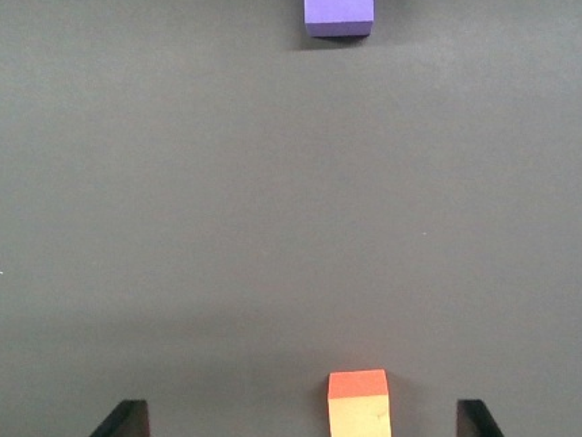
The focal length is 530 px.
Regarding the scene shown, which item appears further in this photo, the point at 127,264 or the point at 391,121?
the point at 127,264

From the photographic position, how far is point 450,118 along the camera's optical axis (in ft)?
1.72

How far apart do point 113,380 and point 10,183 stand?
0.24 metres

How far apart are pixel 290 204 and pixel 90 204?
0.22m

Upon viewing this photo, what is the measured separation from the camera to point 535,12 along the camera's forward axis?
502 mm

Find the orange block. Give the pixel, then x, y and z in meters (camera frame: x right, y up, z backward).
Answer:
[359,413], at (0.069, -0.197, -0.519)

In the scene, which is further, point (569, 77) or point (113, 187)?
point (113, 187)

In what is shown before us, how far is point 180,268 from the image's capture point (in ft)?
1.89

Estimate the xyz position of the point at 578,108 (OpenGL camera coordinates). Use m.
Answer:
(0.289, 0.111, -0.509)

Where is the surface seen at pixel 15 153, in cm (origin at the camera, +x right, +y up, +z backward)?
(-29.2, 6.9, -57.7)

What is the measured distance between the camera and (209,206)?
22.15 inches

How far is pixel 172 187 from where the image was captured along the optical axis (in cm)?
56.4

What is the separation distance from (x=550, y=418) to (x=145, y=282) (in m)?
0.47

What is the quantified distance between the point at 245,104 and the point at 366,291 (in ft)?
0.76

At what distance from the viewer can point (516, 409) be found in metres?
0.56

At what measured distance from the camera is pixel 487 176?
0.53 meters

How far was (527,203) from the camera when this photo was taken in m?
0.53
